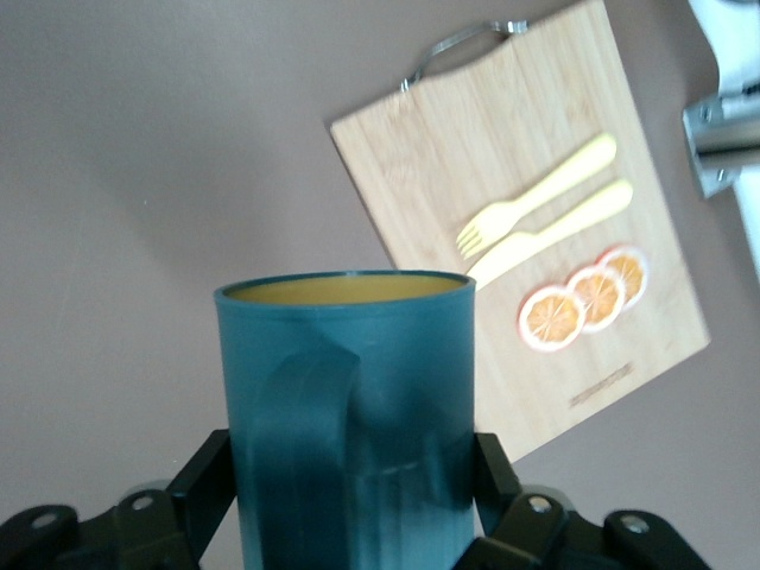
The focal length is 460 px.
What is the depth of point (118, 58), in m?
0.311
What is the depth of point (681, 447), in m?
0.470
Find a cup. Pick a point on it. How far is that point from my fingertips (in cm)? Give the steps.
Where the fingertips would meet: at (354, 464), depth ≈ 16.4 cm
Cup: at (349, 391), depth ≈ 10.5 cm
Forward = object depth − fingertip depth = 10.5 − 16.4 = -5.9 cm
Right of the fingertips ≈ 0.3 cm
Down from the fingertips ≈ -3.9 cm
Straight-line distance = √(forward² + right² + down²) = √((-5.9)² + 0.3² + (-3.9)²) = 7.1 cm
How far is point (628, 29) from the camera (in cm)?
37.9
